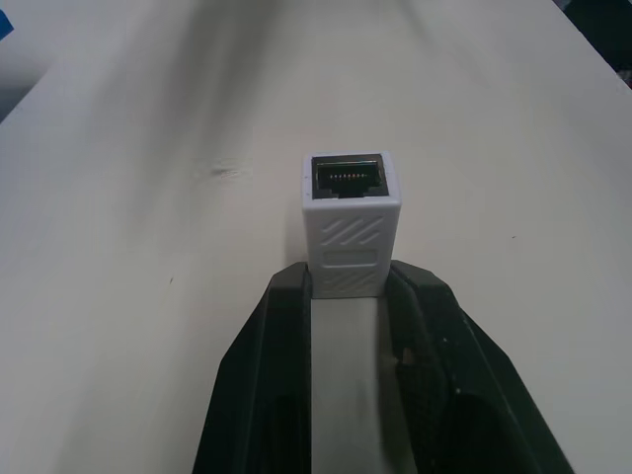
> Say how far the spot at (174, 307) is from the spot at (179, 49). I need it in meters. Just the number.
0.14
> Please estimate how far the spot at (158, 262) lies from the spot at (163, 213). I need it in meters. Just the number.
0.02
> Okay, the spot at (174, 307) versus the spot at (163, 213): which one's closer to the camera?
spot at (174, 307)
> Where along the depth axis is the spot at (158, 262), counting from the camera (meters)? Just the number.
0.11
